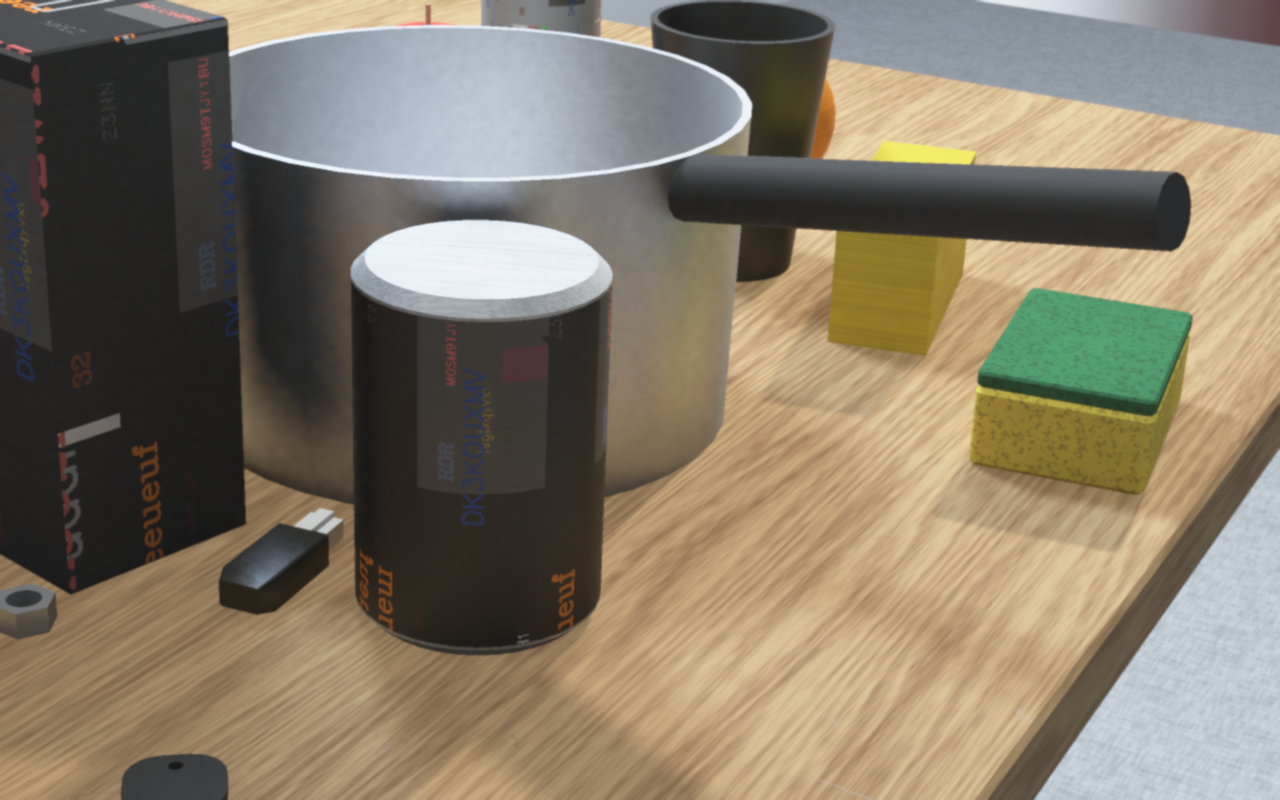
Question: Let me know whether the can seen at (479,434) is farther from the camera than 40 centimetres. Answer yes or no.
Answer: yes

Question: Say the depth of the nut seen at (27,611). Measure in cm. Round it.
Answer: Estimated at 61 centimetres.

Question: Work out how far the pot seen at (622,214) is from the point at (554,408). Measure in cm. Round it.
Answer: It comes to 11 centimetres.

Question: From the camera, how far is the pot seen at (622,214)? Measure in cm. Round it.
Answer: Estimated at 67 centimetres.

